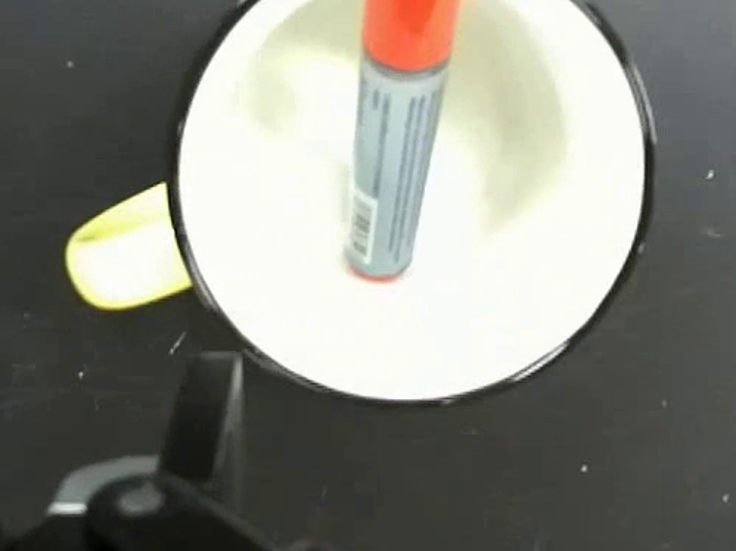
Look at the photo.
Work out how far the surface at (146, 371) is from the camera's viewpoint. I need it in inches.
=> 12.3 inches
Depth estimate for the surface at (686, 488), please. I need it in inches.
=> 13.2 inches
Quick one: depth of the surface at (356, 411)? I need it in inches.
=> 12.6 inches
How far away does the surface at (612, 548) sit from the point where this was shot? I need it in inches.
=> 13.4 inches
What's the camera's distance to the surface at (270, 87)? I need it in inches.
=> 8.1 inches
